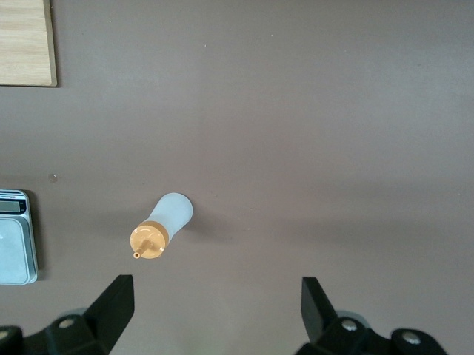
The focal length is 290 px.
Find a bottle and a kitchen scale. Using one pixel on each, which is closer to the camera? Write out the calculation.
Bottle: at (172, 212), depth ≈ 48.4 cm
Kitchen scale: at (18, 266), depth ≈ 57.8 cm
Depths: 48.4 < 57.8
Answer: bottle
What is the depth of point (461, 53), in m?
0.488
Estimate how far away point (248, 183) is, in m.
0.554
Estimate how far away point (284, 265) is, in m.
0.587
